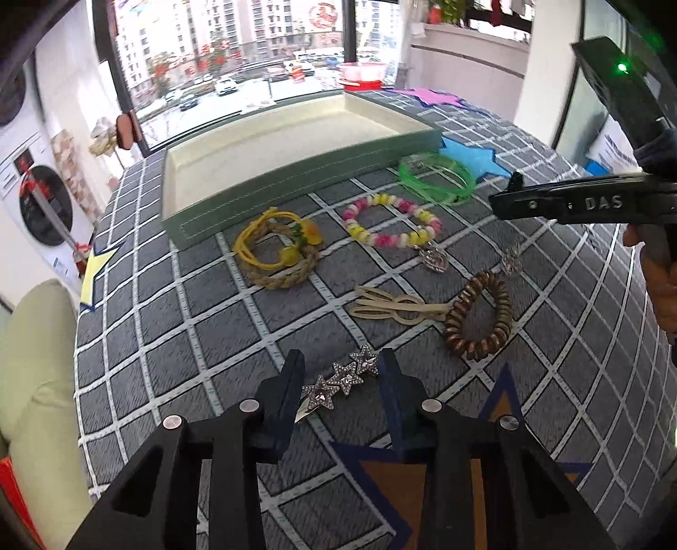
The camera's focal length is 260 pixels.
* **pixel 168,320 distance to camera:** 15 cm
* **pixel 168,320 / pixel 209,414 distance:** 7 cm
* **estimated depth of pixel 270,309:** 15 cm
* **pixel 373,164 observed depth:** 23 cm
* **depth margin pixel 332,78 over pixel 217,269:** 143 cm
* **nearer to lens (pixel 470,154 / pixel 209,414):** pixel 209,414
